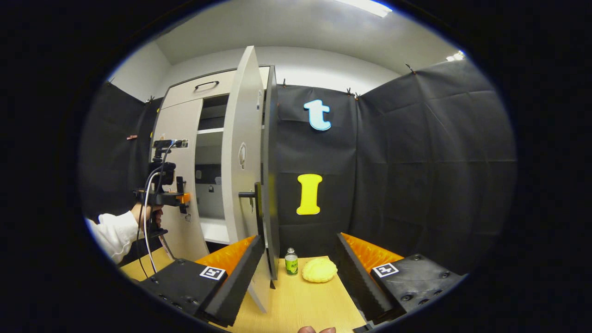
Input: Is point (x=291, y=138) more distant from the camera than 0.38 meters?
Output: Yes
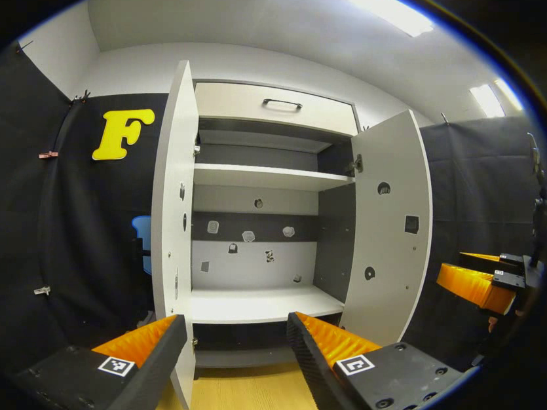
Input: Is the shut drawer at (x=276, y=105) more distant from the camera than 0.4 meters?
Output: Yes
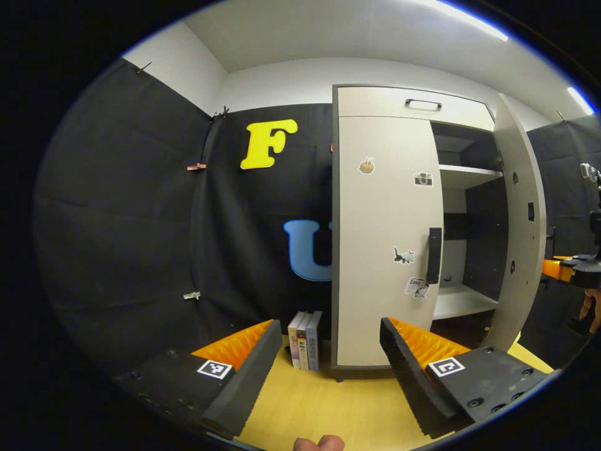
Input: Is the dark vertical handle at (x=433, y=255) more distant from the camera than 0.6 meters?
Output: No
